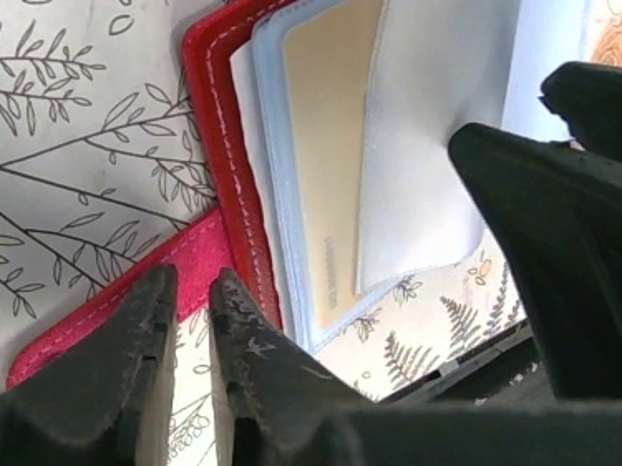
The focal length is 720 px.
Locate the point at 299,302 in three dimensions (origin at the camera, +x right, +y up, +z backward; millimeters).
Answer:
(-4, -17, -183)

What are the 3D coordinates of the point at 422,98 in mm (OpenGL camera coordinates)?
(26, 33, -179)

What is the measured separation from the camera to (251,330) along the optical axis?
0.105m

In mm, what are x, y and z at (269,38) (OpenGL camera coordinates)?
(-9, 39, -140)

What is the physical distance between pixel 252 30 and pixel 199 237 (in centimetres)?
4.5

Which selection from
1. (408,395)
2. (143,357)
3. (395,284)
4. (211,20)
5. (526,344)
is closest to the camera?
(143,357)

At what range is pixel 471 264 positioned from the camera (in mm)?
266

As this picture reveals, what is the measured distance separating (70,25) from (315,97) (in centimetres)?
6.1

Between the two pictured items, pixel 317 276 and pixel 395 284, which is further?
pixel 395 284

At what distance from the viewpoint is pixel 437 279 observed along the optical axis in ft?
0.821

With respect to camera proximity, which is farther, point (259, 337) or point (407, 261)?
point (407, 261)

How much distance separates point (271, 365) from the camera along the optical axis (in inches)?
3.64

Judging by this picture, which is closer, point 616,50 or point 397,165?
point 397,165

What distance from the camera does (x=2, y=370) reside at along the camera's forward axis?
0.128 metres

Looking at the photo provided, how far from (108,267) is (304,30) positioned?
0.207 feet

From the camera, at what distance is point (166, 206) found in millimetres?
144

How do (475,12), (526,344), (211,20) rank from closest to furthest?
(211,20) → (475,12) → (526,344)

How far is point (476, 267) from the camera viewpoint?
27.0cm

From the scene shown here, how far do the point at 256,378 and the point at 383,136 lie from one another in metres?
0.102

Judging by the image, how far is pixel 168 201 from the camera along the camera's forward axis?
14.3cm

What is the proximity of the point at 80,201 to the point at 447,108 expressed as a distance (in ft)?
0.326

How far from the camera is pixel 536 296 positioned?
0.567ft
